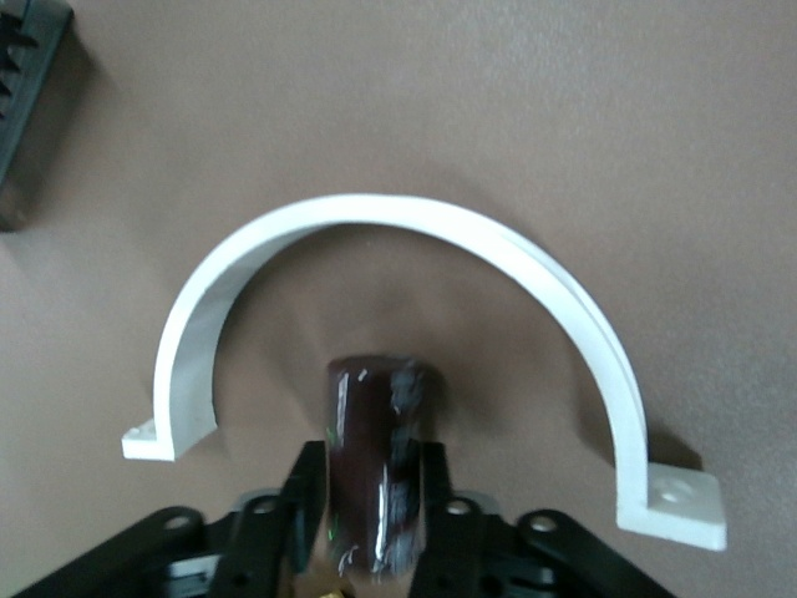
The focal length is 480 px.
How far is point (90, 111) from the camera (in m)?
0.180
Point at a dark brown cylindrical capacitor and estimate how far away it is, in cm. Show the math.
Pixel: (377, 391)
Edge pixels: (380, 573), (384, 356)
Size in the image = sqrt((384 - 380)^2 + (573 - 356)^2) = 217 px
Real size ≈ 6.3 cm
Depth = focal length * real size / size in the image = 480 * 6.3 / 217 = 13.9 cm
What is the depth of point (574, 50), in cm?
12.8
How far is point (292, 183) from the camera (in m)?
0.162
